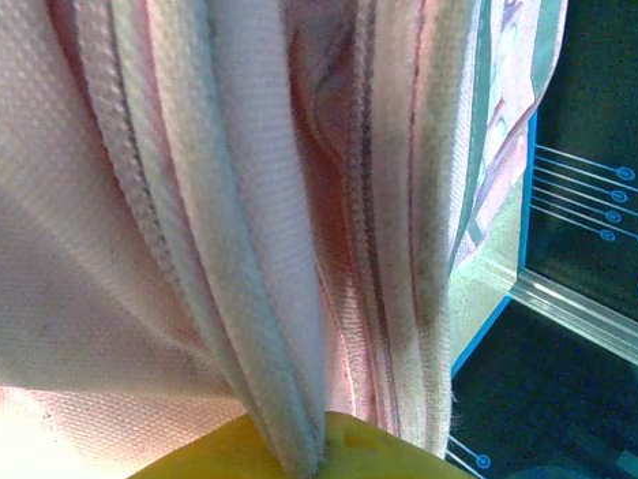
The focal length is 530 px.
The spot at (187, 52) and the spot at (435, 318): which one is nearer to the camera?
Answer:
the spot at (187, 52)
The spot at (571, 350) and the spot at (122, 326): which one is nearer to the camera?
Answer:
the spot at (122, 326)
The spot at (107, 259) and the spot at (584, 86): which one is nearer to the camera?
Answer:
the spot at (107, 259)
